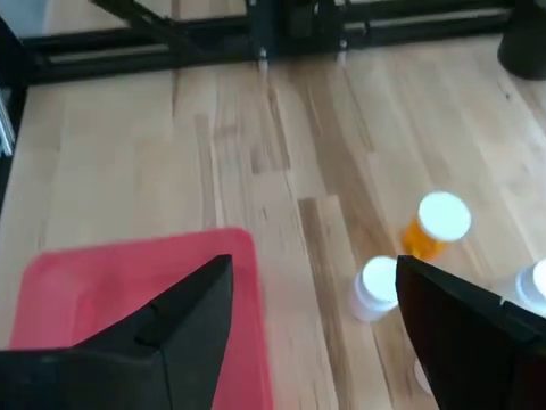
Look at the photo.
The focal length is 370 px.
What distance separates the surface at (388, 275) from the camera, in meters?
Close to 0.29 m.
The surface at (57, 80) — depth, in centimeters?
49 cm, roughly.
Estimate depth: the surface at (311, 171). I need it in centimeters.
42 cm or so.
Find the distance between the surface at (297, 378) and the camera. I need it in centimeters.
Roughly 32 cm from the viewpoint.
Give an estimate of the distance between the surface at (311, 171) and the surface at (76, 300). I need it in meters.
I get 0.27 m.
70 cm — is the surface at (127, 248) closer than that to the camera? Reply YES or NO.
YES.
